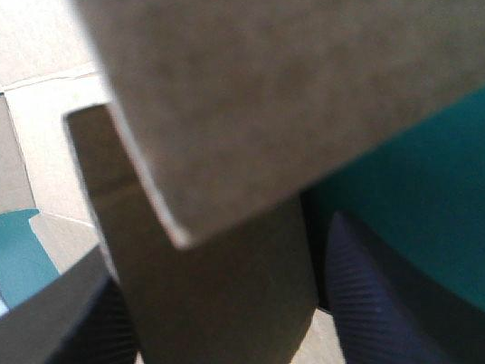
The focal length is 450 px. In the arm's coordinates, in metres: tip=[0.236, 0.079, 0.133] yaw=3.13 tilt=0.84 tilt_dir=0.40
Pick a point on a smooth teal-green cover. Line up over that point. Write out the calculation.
Smooth teal-green cover: at (438, 191)
Spot straight below the gripper: (236, 243)
Error right in the image: about 0.031 m
Error up in the image: about 0.008 m
Image right, in the arm's axes = (cos(yaw), sin(yaw)) = (cos(3.13), sin(3.13)) = (-1.000, 0.012)
Image up, in the arm's axes = (-sin(yaw), cos(yaw)) = (-0.012, -1.000)
Move = error right * image right + error up * image up = 0.031 * (-1.000, 0.012) + 0.008 * (-0.012, -1.000) = (-0.031, -0.008) m
New position = tip + move = (0.236, 0.079) + (-0.031, -0.008) = (0.205, 0.071) m
Distance to move = sqrt((-0.031)^2 + (-0.008)^2) = 0.032 m
Already lined up (within 0.02 m)? 0.032 >= 0.02, so no
